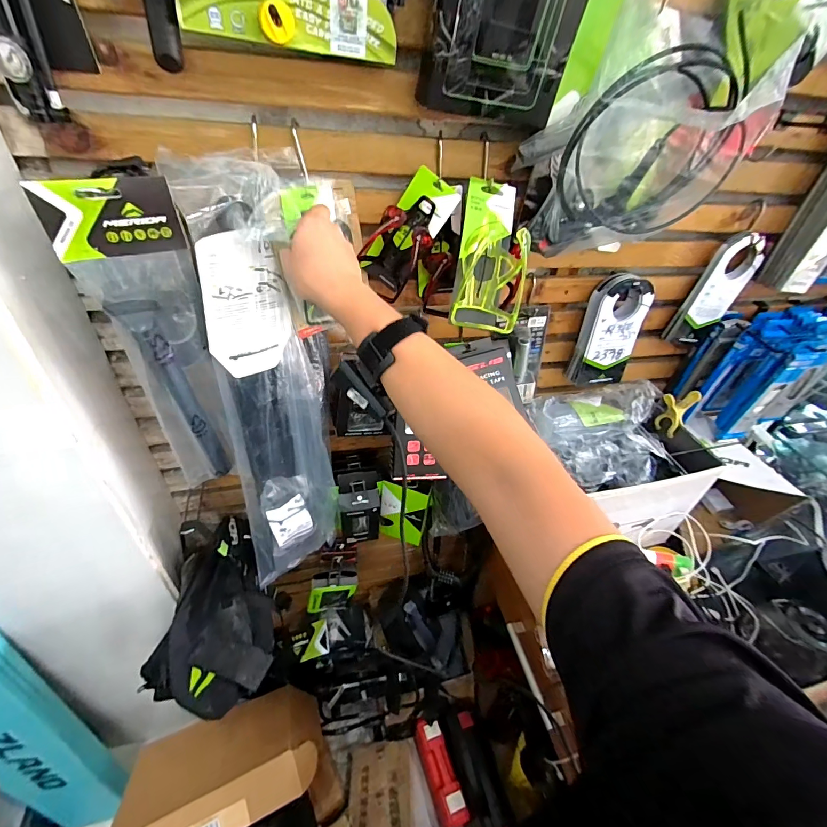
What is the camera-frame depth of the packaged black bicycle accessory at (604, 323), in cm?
73.9
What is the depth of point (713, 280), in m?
0.727
